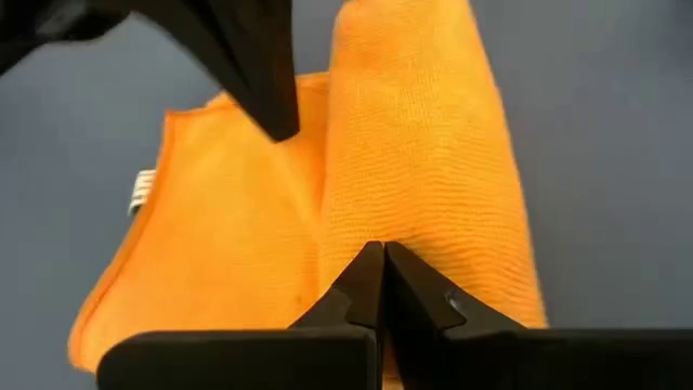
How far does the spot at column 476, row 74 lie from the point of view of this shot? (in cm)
about 14.0 cm
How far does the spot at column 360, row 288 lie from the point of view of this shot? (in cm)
about 7.4 cm
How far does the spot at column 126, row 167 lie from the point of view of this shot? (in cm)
about 22.0 cm
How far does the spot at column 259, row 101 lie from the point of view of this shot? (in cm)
about 13.7 cm
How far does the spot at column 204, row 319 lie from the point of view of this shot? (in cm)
about 14.8 cm
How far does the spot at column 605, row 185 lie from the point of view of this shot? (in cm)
about 13.4 cm
